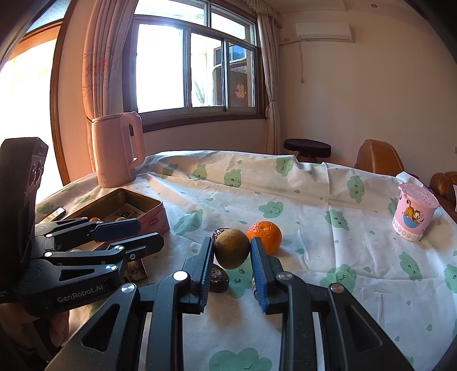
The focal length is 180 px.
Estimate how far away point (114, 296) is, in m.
0.056
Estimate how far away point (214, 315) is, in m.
0.143
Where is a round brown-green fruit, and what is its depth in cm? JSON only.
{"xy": [232, 247], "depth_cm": 11.2}
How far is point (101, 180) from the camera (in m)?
0.426
